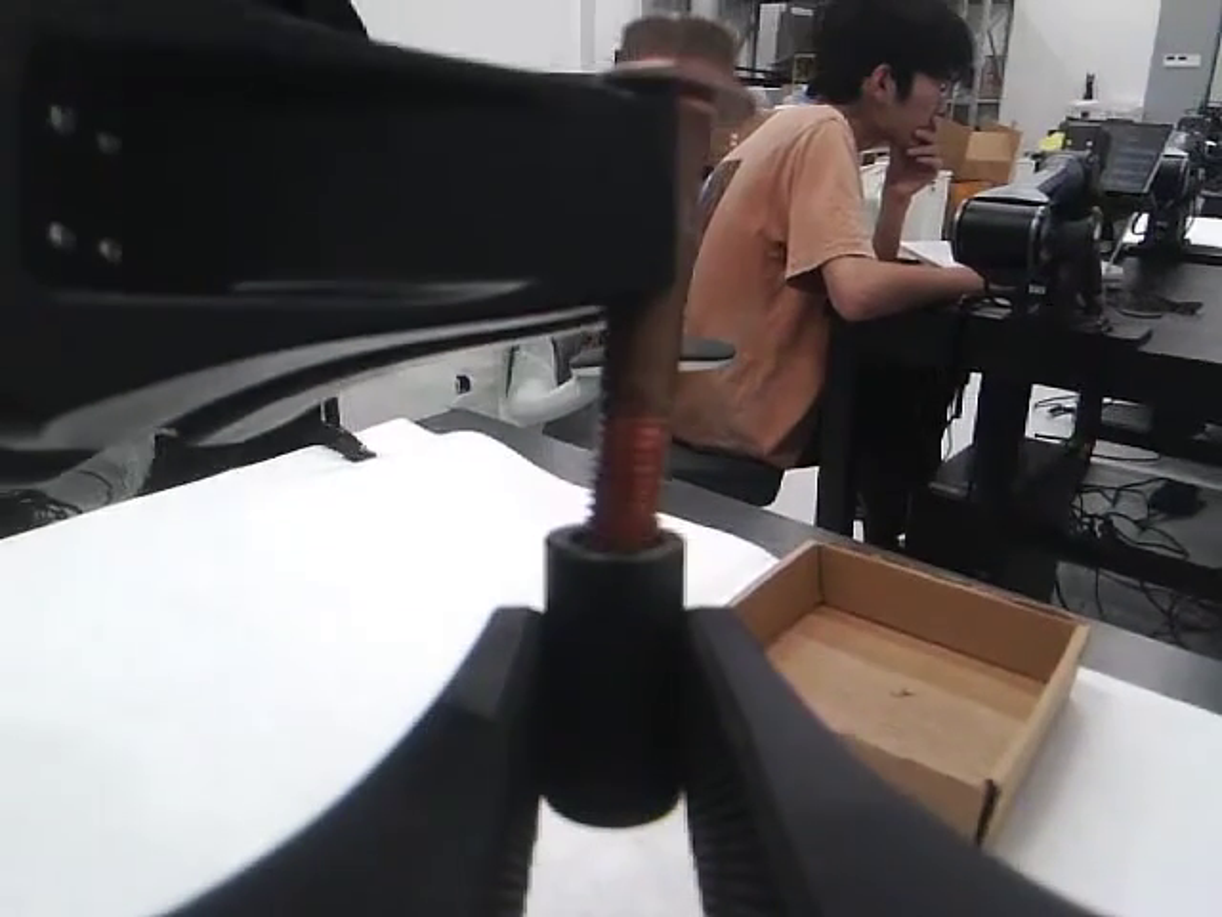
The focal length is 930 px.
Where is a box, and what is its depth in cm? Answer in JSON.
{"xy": [940, 677], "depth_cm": 50.8}
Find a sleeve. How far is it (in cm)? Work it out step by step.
Position in the image: (825, 230)
Edge pixels: (782, 206), (861, 193)
Apparent size = sqrt((861 - 782)^2 + (206 - 193)^2) = 80 px
Physical size ≈ 12.2 cm
Depth = focal length * physical size / apparent size = 930 * 12.2 / 80 = 141.8 cm
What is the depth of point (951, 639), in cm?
53.1
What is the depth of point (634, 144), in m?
0.105
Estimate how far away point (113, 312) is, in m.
0.094
